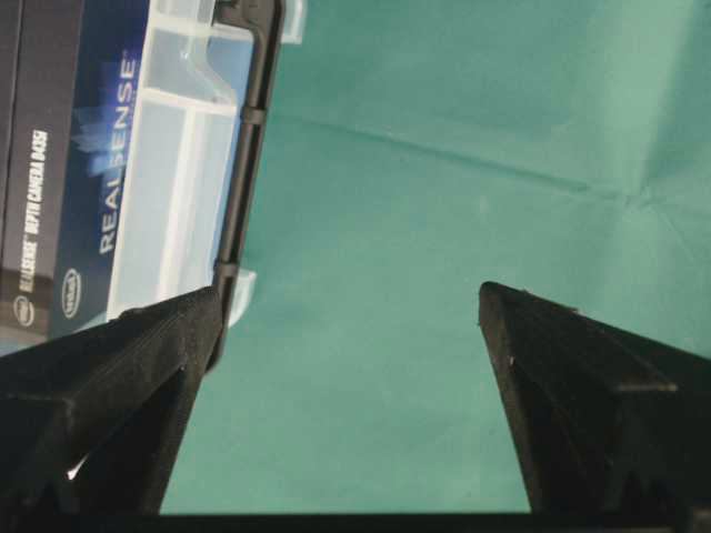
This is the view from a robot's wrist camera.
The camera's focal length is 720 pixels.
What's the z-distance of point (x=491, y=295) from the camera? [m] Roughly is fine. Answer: 0.15 m
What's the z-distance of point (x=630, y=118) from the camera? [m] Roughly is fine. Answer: 0.34 m
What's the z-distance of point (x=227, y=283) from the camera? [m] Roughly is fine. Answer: 0.28 m
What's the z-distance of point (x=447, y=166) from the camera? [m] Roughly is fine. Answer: 0.36 m
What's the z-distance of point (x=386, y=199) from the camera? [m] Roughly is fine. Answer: 0.37 m
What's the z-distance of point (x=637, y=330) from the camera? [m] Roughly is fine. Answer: 0.37 m
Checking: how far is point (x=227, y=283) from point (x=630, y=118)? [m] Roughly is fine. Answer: 0.21 m
